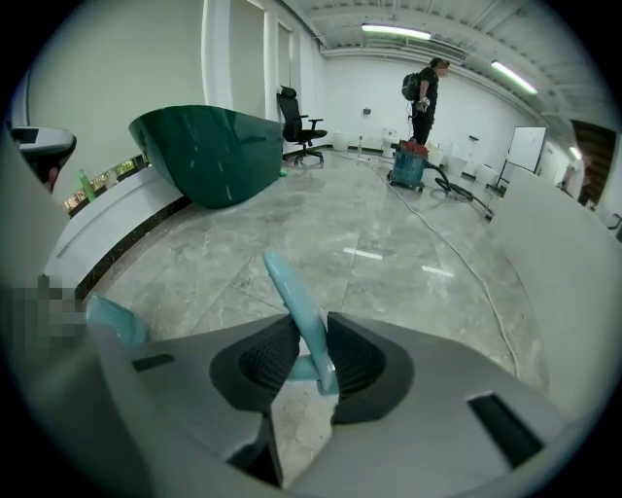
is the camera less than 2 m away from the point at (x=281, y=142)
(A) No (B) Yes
(B) Yes
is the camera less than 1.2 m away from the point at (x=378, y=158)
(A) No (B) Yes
(A) No
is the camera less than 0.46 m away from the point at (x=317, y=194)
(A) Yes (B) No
(B) No
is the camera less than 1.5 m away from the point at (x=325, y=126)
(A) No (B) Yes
(A) No
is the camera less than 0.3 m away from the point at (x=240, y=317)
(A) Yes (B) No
(B) No
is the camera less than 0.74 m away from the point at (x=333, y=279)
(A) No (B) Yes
(B) Yes
